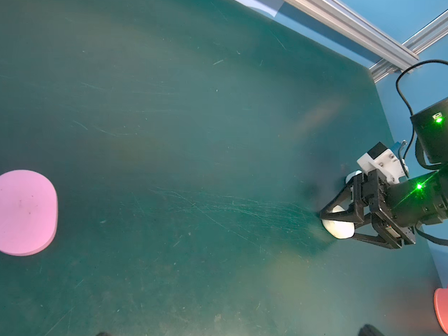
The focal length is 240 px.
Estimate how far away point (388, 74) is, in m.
0.655
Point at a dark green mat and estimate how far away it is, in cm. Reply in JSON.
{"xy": [154, 115], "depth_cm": 27.6}
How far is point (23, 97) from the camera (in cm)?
21.2
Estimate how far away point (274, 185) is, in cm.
35.4
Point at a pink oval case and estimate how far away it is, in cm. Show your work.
Position in the image: (20, 213)
Edge pixels: (21, 170), (21, 256)
Span in the image = 256 − 170 = 86 px
Physical span ≈ 5.9 cm
Depth = focal length × physical span / span in the image = 240 × 5.9 / 86 = 16.5 cm
